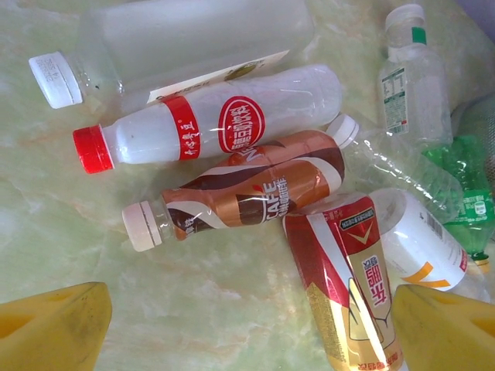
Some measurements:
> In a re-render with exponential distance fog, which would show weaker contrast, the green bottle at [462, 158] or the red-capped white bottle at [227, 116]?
The green bottle
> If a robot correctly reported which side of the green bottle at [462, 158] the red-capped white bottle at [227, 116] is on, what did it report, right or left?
Left
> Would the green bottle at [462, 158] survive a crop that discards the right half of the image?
No
